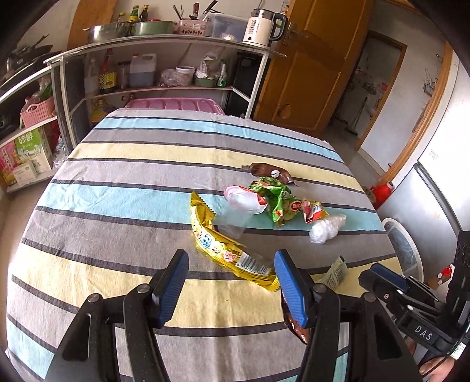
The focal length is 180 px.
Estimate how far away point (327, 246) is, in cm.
20.6
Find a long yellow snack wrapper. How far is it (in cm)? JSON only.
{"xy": [224, 251], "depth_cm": 14.5}
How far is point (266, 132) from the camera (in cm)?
37.6
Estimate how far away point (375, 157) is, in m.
1.87
